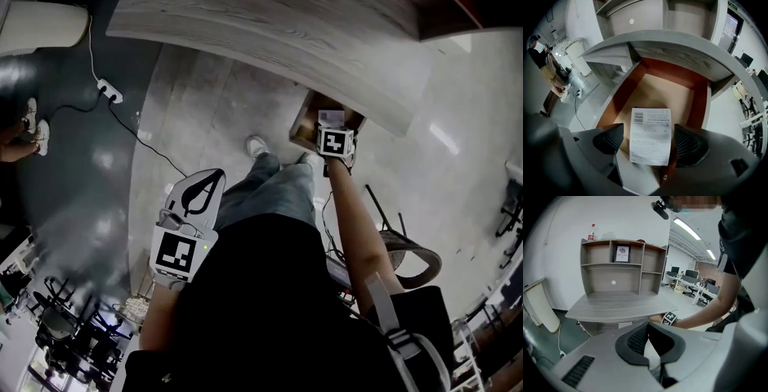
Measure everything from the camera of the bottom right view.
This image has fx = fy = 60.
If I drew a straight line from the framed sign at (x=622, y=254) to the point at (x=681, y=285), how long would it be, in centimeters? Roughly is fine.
305 centimeters.
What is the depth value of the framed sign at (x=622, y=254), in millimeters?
526 millimeters.
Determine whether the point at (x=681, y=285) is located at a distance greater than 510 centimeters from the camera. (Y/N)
N.
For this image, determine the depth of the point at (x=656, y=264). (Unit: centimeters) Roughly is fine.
72 centimeters.
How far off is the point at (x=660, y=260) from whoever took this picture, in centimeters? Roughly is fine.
66 centimeters.
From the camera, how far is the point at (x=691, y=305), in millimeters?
1925 millimeters.
